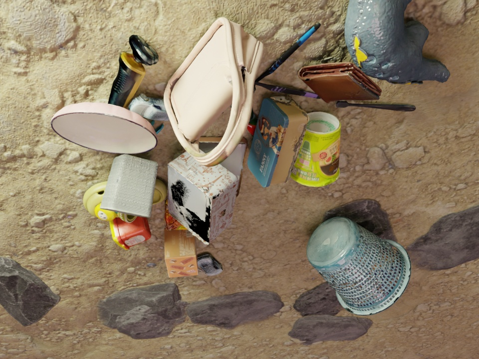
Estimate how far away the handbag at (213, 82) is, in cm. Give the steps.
Opposite edges: (261, 42), (182, 146)
True span ≈ 21.0 cm
Span in pixels = √((261 − 182)² + (146 − 42)²) = 131 px
Focal length ≈ 460 px
Distance from the camera = focal length × true span ÷ span in pixels = 460 × 21.0 ÷ 131 = 73.7 cm
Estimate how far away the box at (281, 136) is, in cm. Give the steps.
Opposite edges: (288, 96), (264, 187)
True span ≈ 18.5 cm
Span in pixels = √((288 − 264)² + (187 − 96)²) = 94 px
Distance from the camera = focal length × true span ÷ span in pixels = 460 × 18.5 ÷ 94 = 90.5 cm
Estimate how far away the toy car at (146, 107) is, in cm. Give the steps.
Opposite edges: (128, 107), (168, 117)
True span ≈ 7.6 cm
Span in pixels = √((168 − 128)² + (117 − 107)²) = 41 px
Distance from the camera = focal length × true span ÷ span in pixels = 460 × 7.6 ÷ 41 = 85.3 cm
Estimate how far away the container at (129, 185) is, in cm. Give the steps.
Opposite edges: (138, 157), (125, 214)
True span ≈ 11.9 cm
Span in pixels = √((138 − 125)² + (214 − 157)²) = 58 px
Distance from the camera = focal length × true span ÷ span in pixels = 460 × 11.9 ÷ 58 = 94.4 cm
